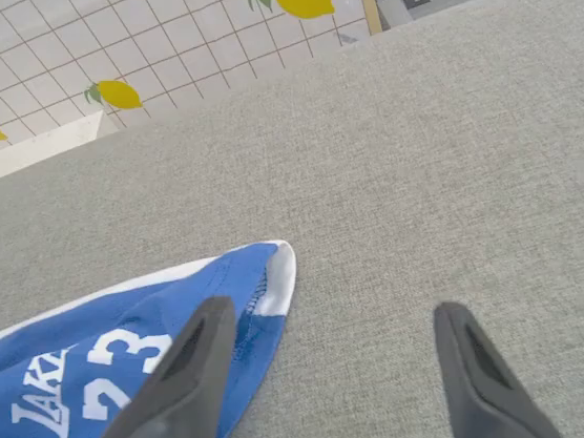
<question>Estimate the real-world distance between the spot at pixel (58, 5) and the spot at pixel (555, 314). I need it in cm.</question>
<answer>about 79.3 cm</answer>
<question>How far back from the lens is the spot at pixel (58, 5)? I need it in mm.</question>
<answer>about 757 mm</answer>
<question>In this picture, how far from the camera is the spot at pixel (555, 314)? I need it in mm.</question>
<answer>about 160 mm</answer>
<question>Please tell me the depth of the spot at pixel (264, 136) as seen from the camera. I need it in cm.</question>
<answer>about 28.9 cm</answer>
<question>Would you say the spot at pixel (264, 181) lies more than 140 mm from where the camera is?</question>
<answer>yes</answer>
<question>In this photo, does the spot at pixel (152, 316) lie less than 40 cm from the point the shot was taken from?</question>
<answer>yes</answer>
